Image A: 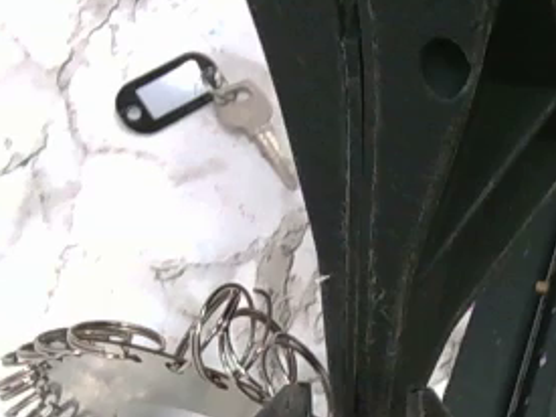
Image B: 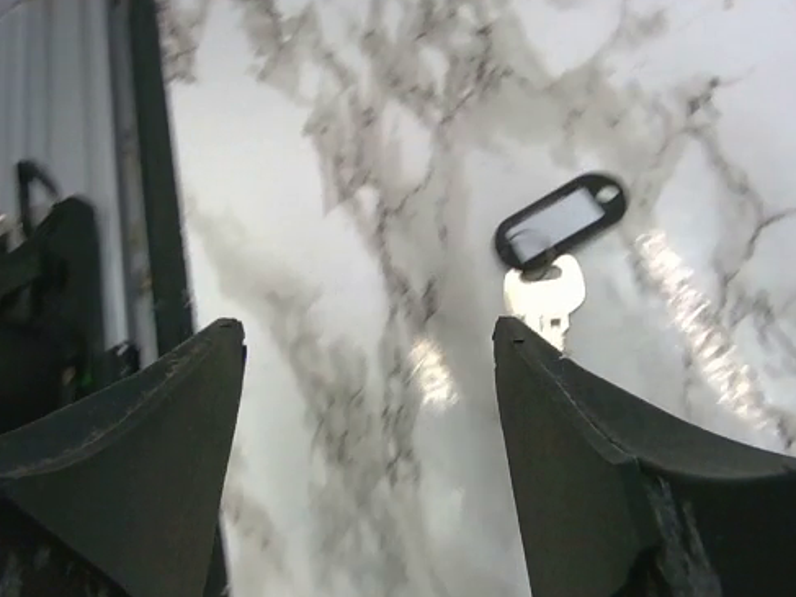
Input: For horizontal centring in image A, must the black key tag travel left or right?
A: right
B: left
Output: A
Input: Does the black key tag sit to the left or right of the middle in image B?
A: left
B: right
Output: B
